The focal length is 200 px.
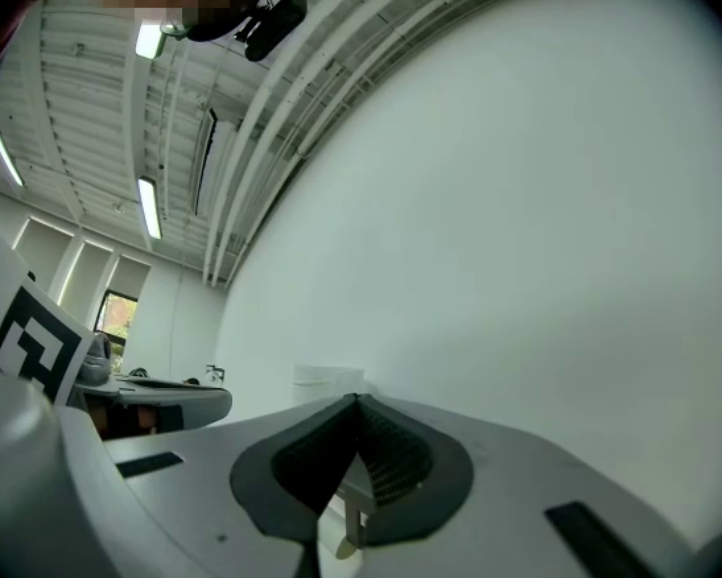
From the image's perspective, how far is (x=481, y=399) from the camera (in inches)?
6.51

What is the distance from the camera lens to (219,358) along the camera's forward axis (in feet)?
6.77

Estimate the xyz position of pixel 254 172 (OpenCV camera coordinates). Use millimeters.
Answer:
(-891, -987, 1422)

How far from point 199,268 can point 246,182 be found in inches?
112.97

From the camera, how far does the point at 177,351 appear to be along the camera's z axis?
2768mm

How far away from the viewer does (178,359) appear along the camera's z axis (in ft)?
8.99

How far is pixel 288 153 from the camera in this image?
4.723ft

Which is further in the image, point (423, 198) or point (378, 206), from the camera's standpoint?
point (378, 206)

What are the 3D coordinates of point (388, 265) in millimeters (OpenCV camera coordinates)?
(47, -39, 336)

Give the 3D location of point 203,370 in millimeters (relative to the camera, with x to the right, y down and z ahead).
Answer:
(-2900, 1497, 2956)

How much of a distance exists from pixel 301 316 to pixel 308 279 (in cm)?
11.5

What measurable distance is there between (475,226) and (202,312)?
444.6cm

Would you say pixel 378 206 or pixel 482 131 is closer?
pixel 482 131

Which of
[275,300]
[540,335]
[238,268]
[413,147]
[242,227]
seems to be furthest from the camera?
[238,268]

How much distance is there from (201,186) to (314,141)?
4.290 feet

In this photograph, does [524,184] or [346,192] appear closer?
[524,184]

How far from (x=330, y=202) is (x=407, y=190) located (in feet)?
1.24

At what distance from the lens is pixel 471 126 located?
0.934 ft

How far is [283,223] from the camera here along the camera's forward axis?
121.6 centimetres

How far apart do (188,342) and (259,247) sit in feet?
9.49

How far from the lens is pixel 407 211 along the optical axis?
34.5 centimetres

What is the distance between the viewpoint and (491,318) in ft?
0.61

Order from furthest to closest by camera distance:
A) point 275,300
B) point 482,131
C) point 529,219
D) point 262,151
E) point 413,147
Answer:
point 262,151
point 275,300
point 413,147
point 482,131
point 529,219
